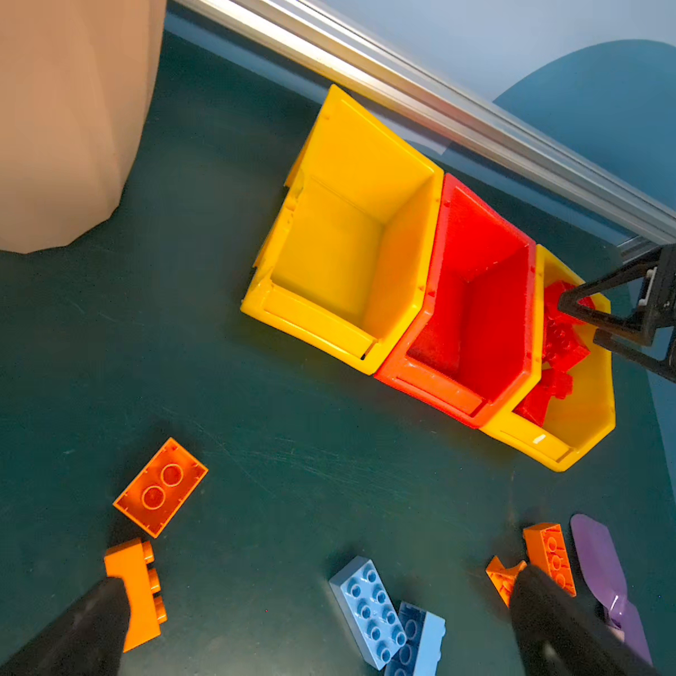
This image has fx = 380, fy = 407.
Query: If someone at the camera is told to take the leftmost of the two, which do they pick, the blue brick located at x=357, y=587 or the orange brick located at x=128, y=559?
Result: the orange brick
Query: If this photo were printed across a two-page spread, which page would the orange brick located at x=128, y=559 be on, right or left?
Result: left
